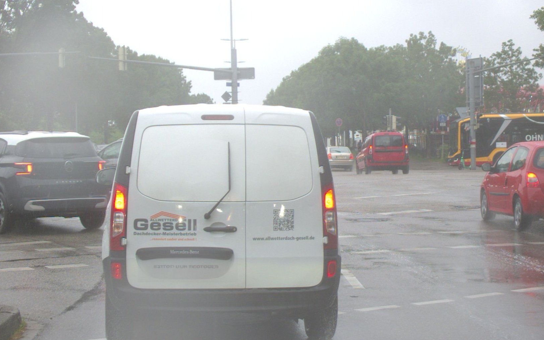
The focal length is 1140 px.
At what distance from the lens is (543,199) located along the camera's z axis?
1776 centimetres

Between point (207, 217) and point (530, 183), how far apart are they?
454 inches

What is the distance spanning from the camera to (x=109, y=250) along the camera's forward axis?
25.7 ft

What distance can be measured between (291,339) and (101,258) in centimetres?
143

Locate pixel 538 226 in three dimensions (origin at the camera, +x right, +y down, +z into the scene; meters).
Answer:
(4.21, 0.88, 18.06)

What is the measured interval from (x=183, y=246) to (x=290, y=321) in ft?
3.00

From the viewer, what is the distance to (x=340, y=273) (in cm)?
793

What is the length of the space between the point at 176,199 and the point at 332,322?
1.38 m

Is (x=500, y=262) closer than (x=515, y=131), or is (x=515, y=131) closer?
(x=500, y=262)

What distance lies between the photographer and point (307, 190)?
7.87 m

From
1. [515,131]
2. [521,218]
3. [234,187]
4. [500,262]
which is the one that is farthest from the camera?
[515,131]

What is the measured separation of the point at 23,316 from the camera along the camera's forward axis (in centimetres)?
912

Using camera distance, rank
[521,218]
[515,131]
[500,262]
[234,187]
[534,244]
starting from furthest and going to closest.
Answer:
[515,131]
[521,218]
[534,244]
[500,262]
[234,187]

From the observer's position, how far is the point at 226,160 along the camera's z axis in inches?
308

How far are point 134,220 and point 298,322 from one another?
4.71 feet

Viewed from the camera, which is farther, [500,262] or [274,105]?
[500,262]

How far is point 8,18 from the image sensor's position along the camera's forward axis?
221 ft

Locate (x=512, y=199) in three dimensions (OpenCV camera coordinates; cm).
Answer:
(411, 50, 1952)

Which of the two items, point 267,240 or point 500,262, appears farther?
point 500,262

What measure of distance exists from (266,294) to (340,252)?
59 cm

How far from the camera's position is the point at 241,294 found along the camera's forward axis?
7.81 meters

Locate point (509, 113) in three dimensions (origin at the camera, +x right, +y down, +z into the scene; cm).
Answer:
(1379, -327, 6651)

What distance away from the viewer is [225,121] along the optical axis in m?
7.89
